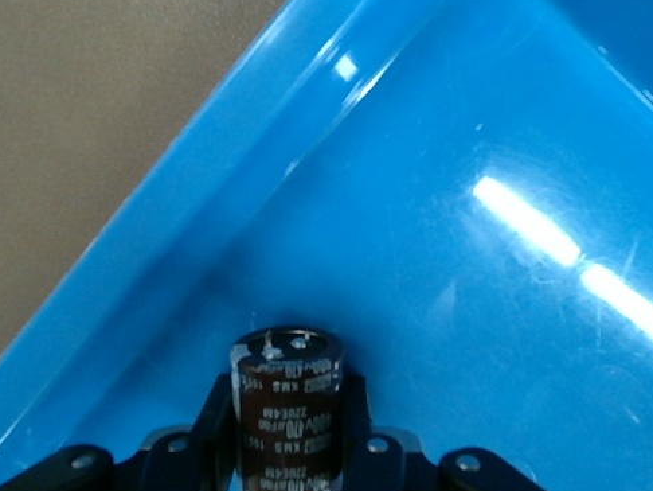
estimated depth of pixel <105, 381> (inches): 6
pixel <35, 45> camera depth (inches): 5
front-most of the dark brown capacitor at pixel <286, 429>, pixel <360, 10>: pixel <360, 10>
